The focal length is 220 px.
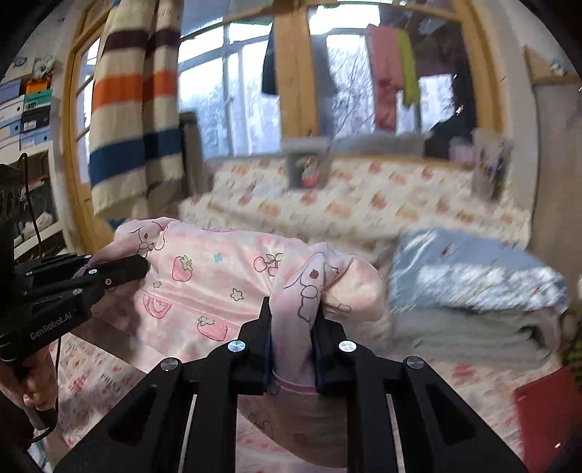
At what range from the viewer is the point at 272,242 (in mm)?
147

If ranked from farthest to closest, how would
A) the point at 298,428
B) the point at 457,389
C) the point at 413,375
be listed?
the point at 457,389, the point at 298,428, the point at 413,375

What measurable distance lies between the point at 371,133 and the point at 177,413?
79.4cm

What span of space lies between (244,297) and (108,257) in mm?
118

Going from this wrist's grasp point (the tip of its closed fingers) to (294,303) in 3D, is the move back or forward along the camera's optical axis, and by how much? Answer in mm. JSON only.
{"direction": "back", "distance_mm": 28}

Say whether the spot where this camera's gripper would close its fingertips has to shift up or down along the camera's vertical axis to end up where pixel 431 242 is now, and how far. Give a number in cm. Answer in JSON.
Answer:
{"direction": "up", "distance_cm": 4.1}

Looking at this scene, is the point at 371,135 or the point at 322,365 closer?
the point at 322,365

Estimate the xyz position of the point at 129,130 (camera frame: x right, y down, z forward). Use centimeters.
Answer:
(-30.6, -21.8, 29.8)

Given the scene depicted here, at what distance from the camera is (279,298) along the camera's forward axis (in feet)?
0.351

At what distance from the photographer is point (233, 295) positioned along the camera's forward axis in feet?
0.451

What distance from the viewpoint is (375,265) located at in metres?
0.428

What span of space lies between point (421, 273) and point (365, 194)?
181mm

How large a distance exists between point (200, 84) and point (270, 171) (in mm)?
1821

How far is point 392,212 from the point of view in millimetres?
379

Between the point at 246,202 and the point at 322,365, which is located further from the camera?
the point at 246,202

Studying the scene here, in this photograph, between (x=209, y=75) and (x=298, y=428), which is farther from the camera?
(x=209, y=75)

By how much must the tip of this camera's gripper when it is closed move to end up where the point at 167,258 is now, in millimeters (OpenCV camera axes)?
(-95, -27, 23)

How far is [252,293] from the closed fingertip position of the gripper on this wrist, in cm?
2.6

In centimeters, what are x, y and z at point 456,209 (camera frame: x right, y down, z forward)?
(32.0, -7.1, 34.3)

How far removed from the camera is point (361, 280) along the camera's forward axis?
4.61 inches

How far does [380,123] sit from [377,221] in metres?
0.670

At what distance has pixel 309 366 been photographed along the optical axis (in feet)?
0.271

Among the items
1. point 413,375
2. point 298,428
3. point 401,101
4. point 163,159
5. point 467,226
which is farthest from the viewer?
point 401,101

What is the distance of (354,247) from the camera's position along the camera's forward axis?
41.9 cm

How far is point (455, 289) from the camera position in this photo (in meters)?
0.233

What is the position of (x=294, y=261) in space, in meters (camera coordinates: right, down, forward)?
(0.002, 0.009, 0.132)

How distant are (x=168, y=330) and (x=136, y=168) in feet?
1.163
